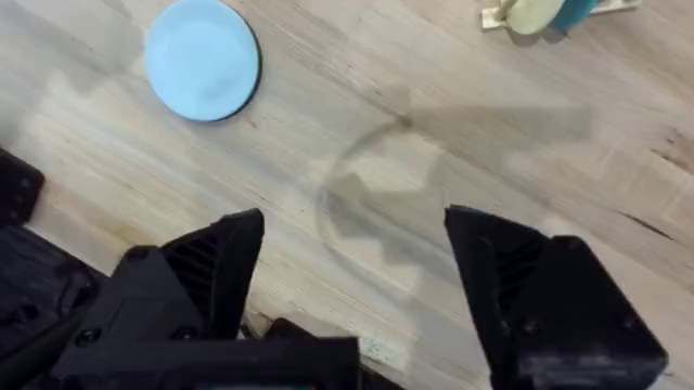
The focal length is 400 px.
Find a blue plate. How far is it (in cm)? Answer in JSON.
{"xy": [202, 59], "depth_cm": 38.6}
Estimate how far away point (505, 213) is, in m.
0.385
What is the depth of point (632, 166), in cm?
36.3
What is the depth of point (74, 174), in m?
0.432
